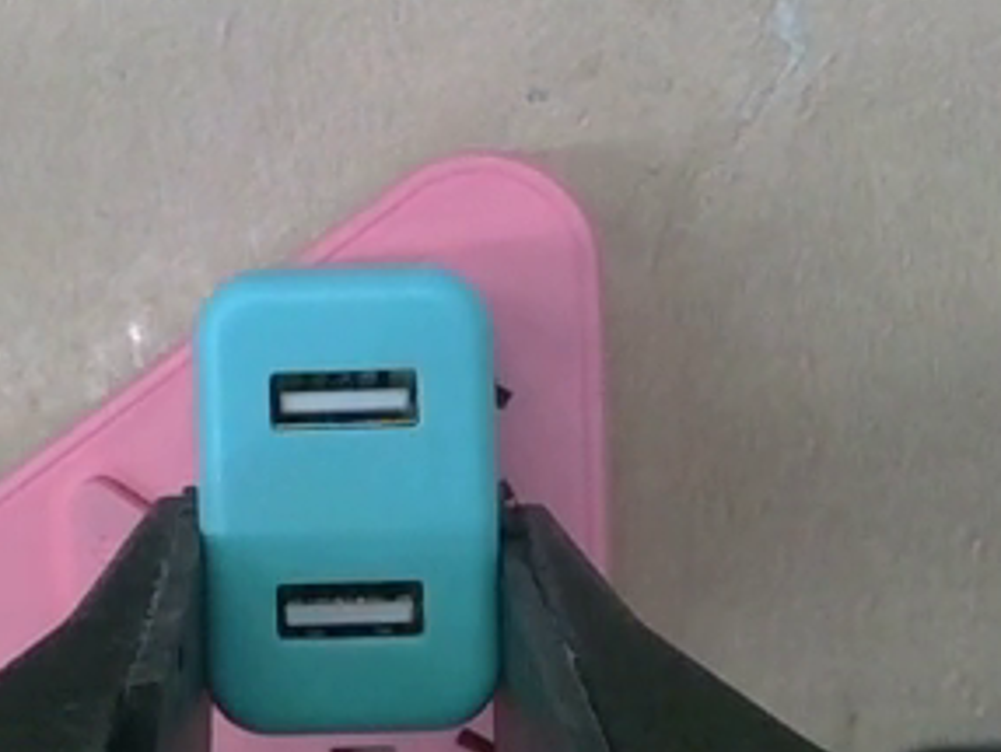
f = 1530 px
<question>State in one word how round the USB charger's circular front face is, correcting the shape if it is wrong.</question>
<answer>Rectangular</answer>
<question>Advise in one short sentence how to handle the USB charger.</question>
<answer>Grip it firmly by its smooth sides and keep anything from poking into its USB ports.</answer>
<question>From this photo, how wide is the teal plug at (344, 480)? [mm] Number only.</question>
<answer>26</answer>
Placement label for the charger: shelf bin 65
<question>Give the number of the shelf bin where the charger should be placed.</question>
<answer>Shelf bin 65</answer>
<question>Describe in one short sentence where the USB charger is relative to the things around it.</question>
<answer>The USB charger is between the two dark gripper fingers, in front of a flat pink object.</answer>
